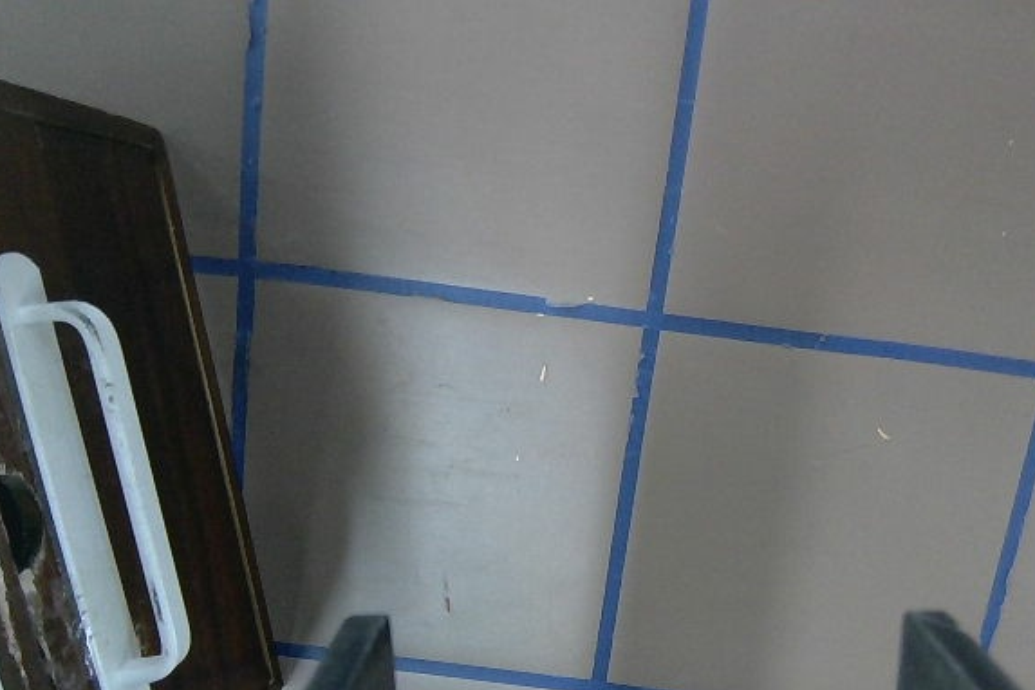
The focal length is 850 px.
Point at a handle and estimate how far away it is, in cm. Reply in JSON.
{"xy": [93, 578], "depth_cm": 35.4}
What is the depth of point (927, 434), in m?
0.502
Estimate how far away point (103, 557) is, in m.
0.361
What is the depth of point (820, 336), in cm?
49.0
